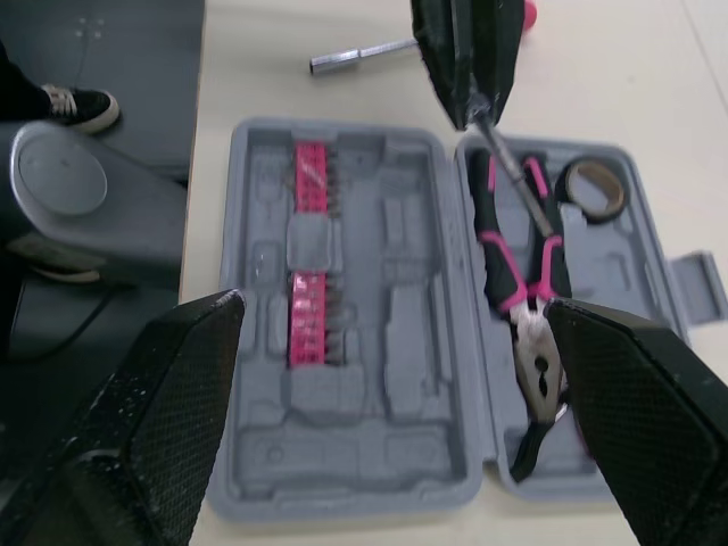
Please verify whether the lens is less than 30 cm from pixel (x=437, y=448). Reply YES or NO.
YES.
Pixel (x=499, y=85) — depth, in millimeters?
Around 168 mm.
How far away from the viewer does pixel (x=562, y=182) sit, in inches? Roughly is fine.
Depth: 11 in.
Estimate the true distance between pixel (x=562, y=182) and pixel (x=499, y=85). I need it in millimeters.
Straight line: 127 mm.
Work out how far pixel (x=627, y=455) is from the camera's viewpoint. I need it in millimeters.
About 72 mm.
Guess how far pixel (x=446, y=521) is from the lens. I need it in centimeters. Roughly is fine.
The depth is 21 cm.
